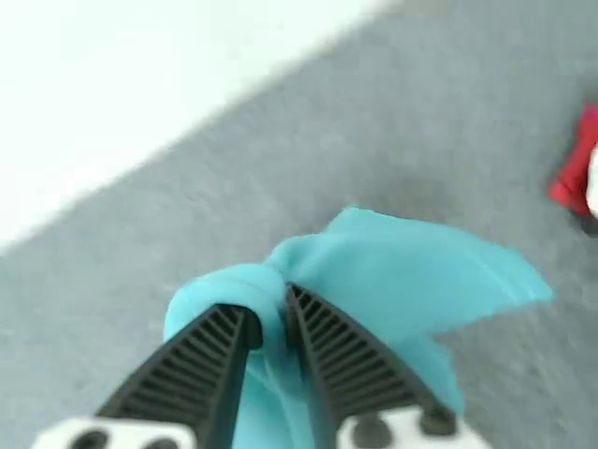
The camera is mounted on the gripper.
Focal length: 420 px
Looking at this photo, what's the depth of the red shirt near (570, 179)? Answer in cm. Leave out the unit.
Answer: 34.8
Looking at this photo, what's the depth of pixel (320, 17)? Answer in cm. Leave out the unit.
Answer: 45.2
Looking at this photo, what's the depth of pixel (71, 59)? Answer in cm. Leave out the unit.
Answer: 35.7
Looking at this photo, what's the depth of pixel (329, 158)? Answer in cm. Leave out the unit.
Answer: 43.6
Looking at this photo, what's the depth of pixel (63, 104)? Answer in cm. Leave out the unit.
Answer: 38.4
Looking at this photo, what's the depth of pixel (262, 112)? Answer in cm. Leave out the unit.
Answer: 48.0
